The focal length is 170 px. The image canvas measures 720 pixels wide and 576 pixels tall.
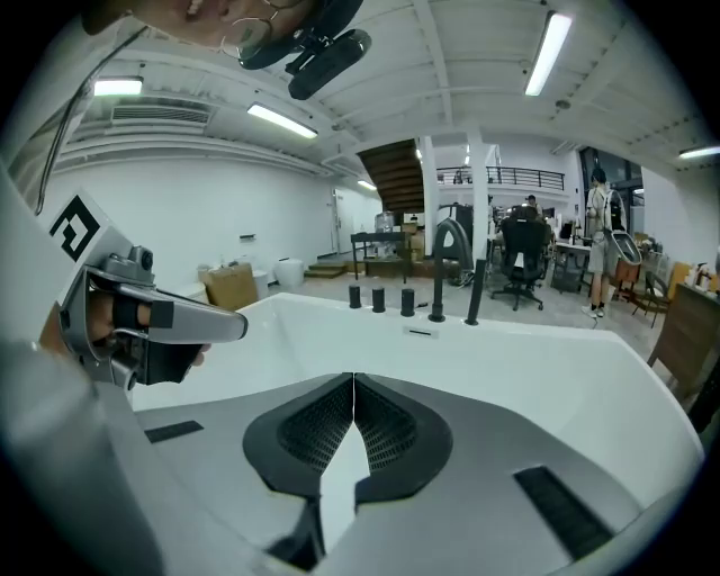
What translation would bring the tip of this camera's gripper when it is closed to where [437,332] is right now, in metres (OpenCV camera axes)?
(0.242, 0.081, 0.358)

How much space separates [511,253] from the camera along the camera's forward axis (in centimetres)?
151.4

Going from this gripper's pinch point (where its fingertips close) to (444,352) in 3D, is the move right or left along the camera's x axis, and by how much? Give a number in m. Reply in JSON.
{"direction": "right", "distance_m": 0.271}

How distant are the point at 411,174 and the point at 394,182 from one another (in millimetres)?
480

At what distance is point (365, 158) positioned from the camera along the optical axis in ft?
10.576

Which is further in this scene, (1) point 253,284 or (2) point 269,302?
(1) point 253,284

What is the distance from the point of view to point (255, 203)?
2.633m

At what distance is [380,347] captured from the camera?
0.560 m

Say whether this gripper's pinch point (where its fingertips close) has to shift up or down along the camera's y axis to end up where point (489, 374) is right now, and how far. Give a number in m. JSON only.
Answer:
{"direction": "down", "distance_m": 0.207}

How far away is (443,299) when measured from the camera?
197.9 centimetres

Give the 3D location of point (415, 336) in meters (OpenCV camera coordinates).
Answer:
(0.180, 0.154, 0.497)

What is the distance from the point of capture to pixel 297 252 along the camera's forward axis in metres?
3.598

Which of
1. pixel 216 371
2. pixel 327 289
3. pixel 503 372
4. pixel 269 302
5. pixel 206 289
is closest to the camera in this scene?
pixel 503 372

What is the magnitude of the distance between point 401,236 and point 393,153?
2161 millimetres

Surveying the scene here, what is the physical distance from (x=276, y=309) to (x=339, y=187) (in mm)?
4802

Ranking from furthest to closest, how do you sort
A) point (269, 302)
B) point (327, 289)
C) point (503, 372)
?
1. point (327, 289)
2. point (269, 302)
3. point (503, 372)

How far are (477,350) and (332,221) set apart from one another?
4654 millimetres

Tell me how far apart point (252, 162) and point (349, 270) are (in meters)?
2.892

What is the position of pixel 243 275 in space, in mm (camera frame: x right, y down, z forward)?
(-1478, -157, 1961)

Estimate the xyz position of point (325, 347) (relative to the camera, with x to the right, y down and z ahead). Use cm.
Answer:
(-13.2, 25.1, 67.8)

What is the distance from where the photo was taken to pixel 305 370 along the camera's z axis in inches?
30.13

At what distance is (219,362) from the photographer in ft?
1.715

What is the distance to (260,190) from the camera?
2.656 meters

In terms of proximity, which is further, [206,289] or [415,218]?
[415,218]

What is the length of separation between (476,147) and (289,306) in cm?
342.2

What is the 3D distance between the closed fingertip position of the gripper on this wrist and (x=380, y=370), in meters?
0.541

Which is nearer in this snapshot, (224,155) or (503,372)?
(503,372)
